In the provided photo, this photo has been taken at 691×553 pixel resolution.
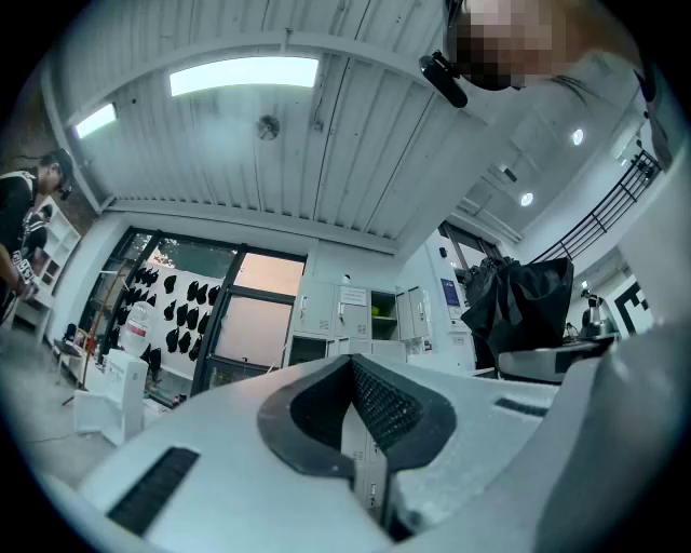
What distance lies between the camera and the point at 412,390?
0.06 meters

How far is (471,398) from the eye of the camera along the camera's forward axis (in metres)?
0.05

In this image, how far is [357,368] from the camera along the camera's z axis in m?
0.10

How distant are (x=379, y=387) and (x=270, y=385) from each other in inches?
2.23

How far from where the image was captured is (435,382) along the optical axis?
0.221 feet

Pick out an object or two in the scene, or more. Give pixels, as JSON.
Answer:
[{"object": "umbrella", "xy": [529, 308]}]

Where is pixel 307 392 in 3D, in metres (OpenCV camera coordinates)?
(-0.019, 0.055, 0.066)

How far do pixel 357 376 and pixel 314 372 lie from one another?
3.0cm

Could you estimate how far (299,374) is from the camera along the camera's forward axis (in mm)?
82

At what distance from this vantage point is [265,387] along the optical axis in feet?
0.21

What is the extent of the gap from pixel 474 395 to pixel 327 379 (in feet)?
0.24

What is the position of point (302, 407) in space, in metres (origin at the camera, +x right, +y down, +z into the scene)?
(-0.020, 0.060, 0.061)

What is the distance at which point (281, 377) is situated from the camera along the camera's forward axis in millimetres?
76

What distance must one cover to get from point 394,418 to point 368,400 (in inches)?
0.97

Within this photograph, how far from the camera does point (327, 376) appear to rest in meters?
0.08
